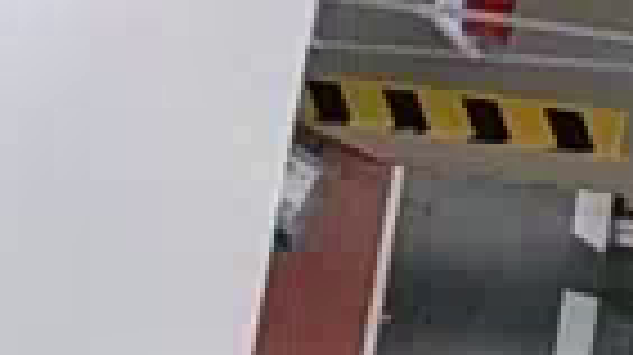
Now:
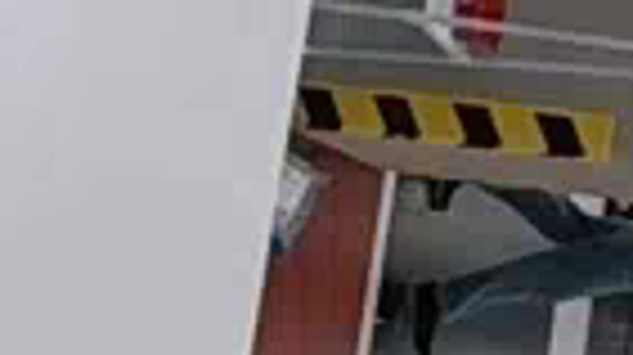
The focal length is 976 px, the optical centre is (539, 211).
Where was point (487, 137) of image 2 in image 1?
[496, 131]
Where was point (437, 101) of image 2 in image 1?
[446, 95]
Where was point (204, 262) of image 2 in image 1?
[208, 247]
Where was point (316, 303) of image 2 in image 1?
[322, 298]
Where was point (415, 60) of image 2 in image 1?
[425, 54]
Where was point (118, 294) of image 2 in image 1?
[119, 277]
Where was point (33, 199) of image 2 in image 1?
[30, 176]
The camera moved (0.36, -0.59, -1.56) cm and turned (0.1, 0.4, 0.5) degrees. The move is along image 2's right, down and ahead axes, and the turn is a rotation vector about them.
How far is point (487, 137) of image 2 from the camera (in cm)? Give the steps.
Match in image 1: (496, 131)
Lens distortion: small
Corrected for the turn = (496, 131) rotated by (-0.1, -0.4, -0.5) degrees = (488, 133)
Parallax in y = 133 - 137 = -4 px, too small to triangulate
Estimated depth ~ 218.2 cm
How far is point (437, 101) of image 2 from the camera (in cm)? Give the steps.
Match in image 1: (446, 95)
Lens distortion: small
Corrected for the turn = (446, 95) rotated by (-0.1, -0.4, -0.5) degrees = (438, 97)
Parallax in y = 97 - 101 = -4 px, too small to triangulate
Estimated depth ~ 217.4 cm
